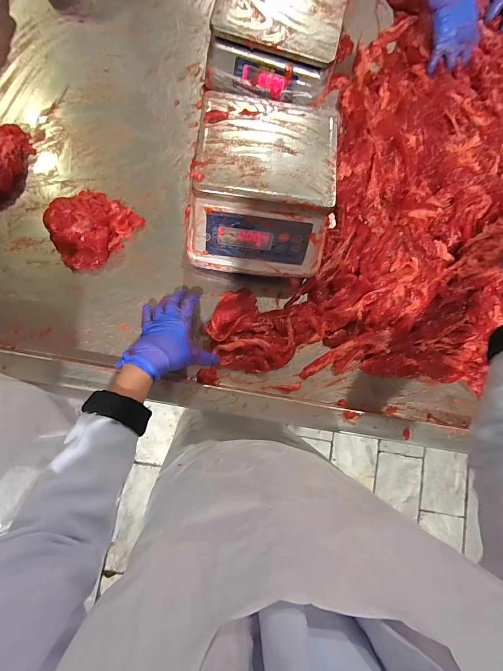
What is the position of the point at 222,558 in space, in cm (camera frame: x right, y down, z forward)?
(-1.7, 12.8, 18.8)

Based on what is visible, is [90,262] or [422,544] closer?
[422,544]

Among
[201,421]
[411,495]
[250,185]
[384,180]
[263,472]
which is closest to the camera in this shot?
[263,472]

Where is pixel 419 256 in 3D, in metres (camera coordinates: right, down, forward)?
(0.294, -0.138, 0.574)

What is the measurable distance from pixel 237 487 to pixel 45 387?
401 mm

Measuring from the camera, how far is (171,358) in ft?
1.41

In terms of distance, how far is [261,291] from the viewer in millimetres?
595

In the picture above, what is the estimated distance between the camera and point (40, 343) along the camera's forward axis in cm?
54.1

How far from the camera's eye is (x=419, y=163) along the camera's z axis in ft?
1.98

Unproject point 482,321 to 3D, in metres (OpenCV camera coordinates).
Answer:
(0.406, -0.025, 0.576)

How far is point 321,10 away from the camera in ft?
1.90

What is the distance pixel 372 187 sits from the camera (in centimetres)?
60.7

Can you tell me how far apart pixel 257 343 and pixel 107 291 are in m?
0.27

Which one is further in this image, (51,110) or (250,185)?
(51,110)

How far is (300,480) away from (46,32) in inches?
36.65

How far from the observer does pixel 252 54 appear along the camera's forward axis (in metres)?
0.58

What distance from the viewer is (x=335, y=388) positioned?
580 millimetres

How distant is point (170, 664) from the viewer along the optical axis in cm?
13.8

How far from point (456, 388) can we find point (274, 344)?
0.34 m

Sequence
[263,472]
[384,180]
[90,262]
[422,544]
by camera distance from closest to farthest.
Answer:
[422,544] < [263,472] < [90,262] < [384,180]

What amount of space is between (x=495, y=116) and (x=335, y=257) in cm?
39.2

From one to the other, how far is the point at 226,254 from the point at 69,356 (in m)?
0.31

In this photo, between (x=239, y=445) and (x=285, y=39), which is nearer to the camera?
(x=239, y=445)
